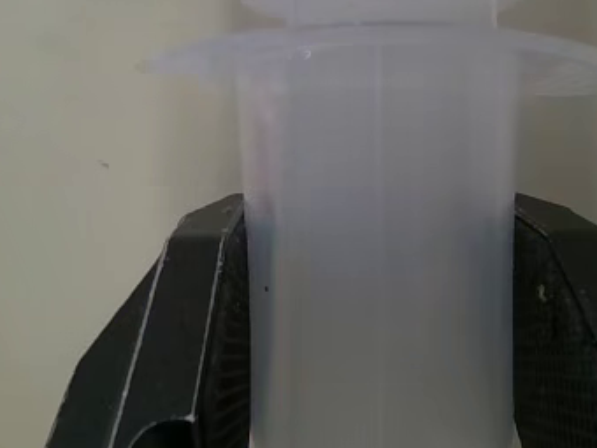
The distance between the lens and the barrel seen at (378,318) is 78 millimetres.
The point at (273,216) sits 82 millimetres from the camera.
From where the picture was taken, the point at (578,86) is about 98 millimetres away.
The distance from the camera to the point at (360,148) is 77 millimetres.
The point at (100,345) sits 67 millimetres from the camera.
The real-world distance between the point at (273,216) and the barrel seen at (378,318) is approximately 17 millimetres.
